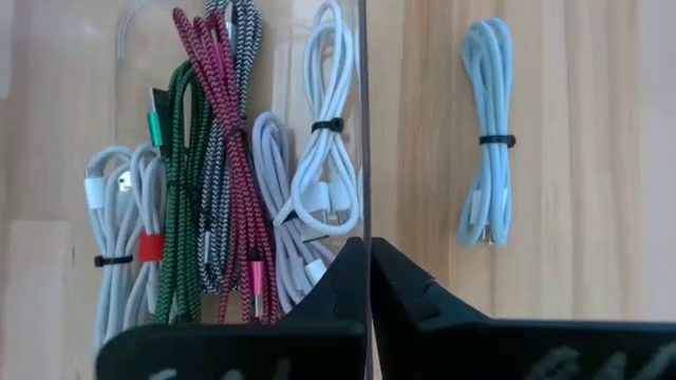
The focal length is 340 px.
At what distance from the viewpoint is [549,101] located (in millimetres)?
176

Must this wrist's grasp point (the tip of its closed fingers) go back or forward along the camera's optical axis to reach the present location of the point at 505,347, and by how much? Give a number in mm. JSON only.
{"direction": "back", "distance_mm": 73}

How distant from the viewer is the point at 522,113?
6.98 inches

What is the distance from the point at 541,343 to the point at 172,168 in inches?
6.78

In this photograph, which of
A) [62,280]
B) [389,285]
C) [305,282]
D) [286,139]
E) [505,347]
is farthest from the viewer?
[62,280]

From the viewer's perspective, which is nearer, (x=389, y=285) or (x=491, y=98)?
(x=389, y=285)

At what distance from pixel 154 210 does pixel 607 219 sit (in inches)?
8.96

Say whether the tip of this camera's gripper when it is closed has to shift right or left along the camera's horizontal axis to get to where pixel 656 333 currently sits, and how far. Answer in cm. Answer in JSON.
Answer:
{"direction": "right", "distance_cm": 2.4}

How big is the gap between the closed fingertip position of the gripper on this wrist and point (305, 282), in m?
0.063

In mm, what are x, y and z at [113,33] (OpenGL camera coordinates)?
(-134, 97, -207)

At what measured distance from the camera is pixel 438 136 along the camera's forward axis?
18.2 cm

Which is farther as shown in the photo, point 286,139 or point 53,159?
point 53,159

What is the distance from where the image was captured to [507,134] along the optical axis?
16.9 cm

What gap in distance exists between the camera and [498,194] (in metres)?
0.165

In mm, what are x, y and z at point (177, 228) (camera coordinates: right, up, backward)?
(-77, -17, -170)

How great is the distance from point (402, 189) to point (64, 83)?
214 millimetres

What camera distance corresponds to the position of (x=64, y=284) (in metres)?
0.206

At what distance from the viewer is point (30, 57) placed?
0.214 m

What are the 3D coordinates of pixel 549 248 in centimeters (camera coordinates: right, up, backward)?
(10.9, -2.8, -17.4)

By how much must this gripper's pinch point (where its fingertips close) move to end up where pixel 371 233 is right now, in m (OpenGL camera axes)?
(0.009, -0.003, -0.074)

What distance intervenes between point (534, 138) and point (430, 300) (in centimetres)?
14.6

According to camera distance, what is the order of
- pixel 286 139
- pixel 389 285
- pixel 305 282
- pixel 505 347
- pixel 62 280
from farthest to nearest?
pixel 62 280, pixel 286 139, pixel 305 282, pixel 389 285, pixel 505 347

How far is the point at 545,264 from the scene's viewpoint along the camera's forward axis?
6.86 inches

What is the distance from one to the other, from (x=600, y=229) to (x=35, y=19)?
346 mm

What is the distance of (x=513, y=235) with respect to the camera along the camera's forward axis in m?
0.176

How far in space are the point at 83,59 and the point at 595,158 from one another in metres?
0.294
